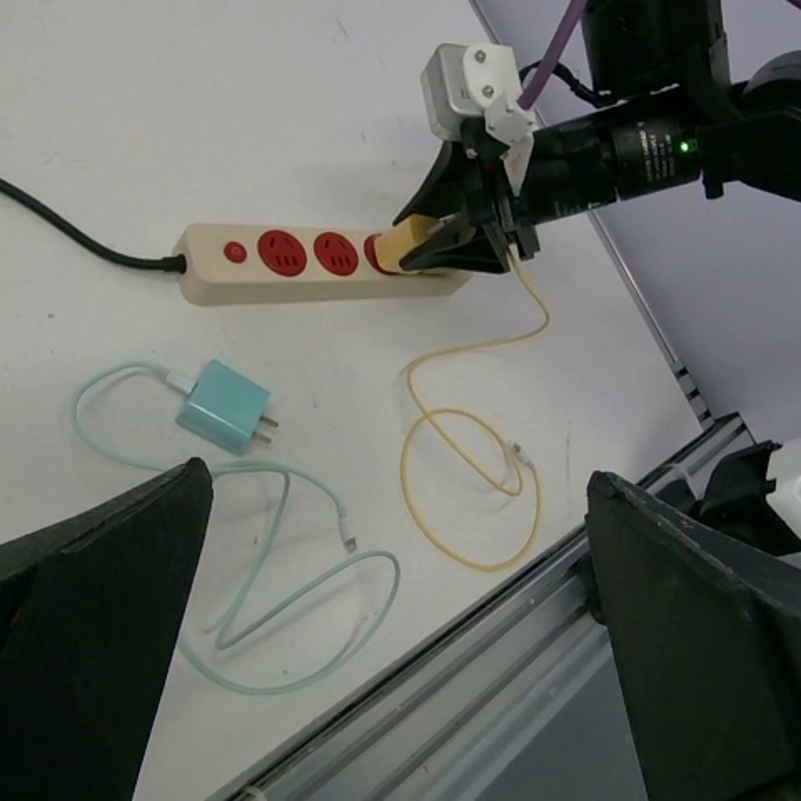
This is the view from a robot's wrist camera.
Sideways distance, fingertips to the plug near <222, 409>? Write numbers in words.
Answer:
twelve centimetres left
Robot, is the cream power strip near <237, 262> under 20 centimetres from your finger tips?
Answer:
no
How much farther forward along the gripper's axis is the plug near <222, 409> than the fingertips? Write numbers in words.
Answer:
sixteen centimetres
